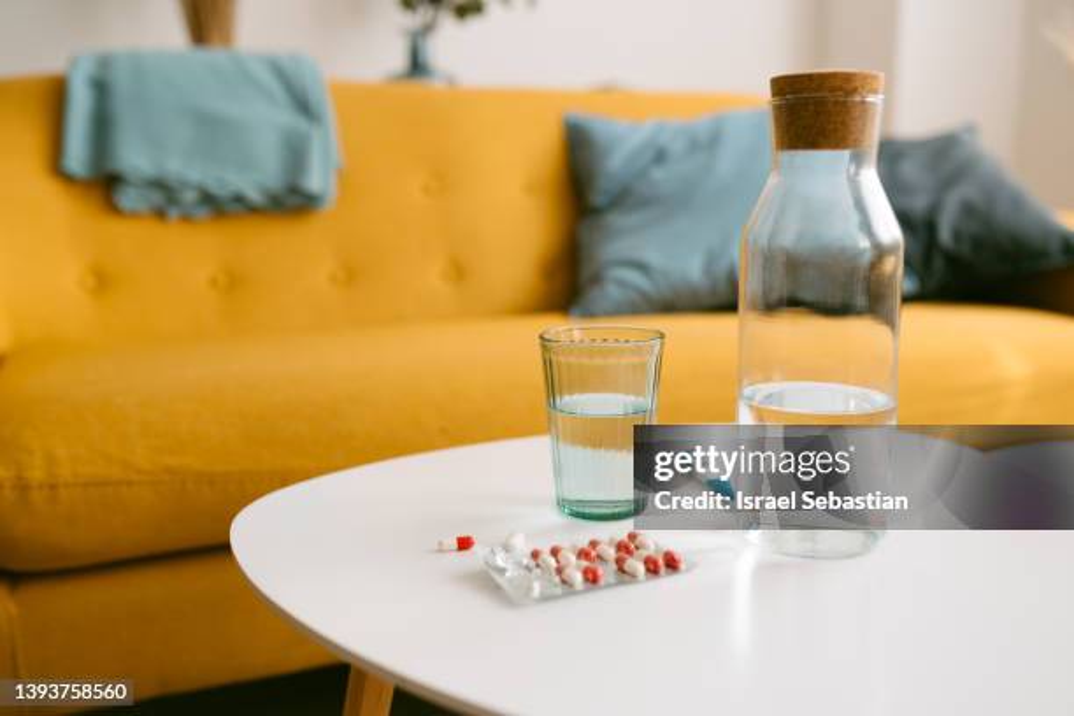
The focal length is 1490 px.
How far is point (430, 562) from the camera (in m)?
0.847
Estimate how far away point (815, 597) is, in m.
0.801
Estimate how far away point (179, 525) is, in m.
1.256
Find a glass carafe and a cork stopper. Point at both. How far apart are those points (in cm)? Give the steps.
Glass carafe: pixel (820, 276), depth ≈ 90.1 cm
Cork stopper: pixel (827, 109), depth ≈ 85.6 cm
Gap in the image plane ≈ 9.4 cm
Depth gap = 90.1 − 85.6 = 4.5 cm
Straight-line distance = √(gap in the image plane² + depth gap²) = √(9.4² + 4.5²) = 10.4 cm
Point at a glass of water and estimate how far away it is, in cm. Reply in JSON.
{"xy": [599, 413], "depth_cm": 90.4}
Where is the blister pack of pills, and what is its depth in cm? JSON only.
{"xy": [578, 565], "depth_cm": 81.4}
